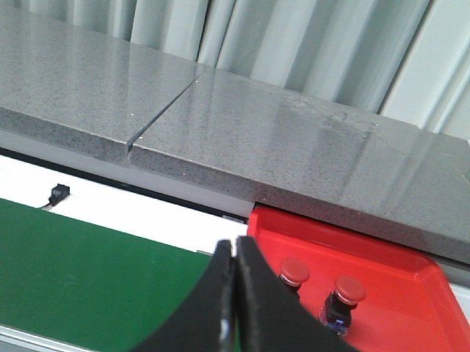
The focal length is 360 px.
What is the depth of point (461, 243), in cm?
56.2
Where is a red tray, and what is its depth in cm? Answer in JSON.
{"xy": [410, 312], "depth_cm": 52.5}
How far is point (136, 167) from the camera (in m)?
0.61
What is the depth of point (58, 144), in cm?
59.7
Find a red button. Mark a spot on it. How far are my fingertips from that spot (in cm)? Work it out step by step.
Where the fingertips would meet: pixel (242, 266), depth ≈ 11.7 cm
Red button: pixel (294, 270), depth ≈ 43.5 cm
Forward = object depth − fingertip depth = 43.5 − 11.7 = 31.8 cm
Right of the fingertips ≈ 7.1 cm
Down from the fingertips ≈ 9.2 cm
Total distance = √(forward² + right² + down²) = √(31.8² + 7.1² + 9.2²) = 33.9 cm
